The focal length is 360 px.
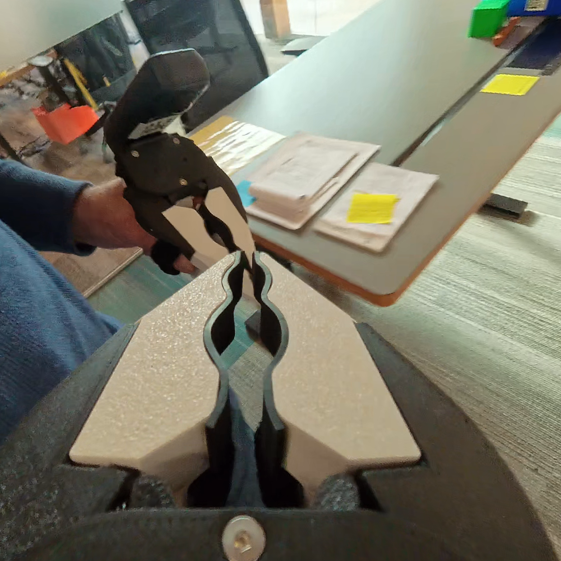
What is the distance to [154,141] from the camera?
294 millimetres

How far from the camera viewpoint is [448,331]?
4.241ft

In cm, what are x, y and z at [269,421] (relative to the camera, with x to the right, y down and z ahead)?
(-0.2, 2.8, 7.1)

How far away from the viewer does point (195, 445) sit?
66 mm

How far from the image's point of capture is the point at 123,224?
12.32 inches

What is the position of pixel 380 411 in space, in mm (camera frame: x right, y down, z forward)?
(20, 26, 74)

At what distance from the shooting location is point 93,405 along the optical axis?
0.225 ft

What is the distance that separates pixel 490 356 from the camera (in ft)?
3.976

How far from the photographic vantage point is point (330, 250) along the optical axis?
62.2cm

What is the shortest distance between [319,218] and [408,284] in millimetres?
202

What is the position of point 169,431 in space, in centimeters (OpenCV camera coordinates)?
(-2.1, 2.8, 6.5)

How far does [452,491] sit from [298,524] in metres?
0.027

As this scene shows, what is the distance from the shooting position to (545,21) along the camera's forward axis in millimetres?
990

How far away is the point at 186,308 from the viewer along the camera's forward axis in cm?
9.7
